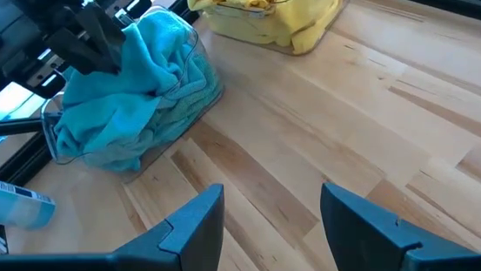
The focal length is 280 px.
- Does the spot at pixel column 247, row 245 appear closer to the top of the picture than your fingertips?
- no
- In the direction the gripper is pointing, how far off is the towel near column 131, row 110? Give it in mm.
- 254 millimetres
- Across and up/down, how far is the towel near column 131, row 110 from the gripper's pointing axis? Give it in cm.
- 16.2 centimetres to the left, 2.6 centimetres down
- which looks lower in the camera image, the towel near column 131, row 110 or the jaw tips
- the jaw tips
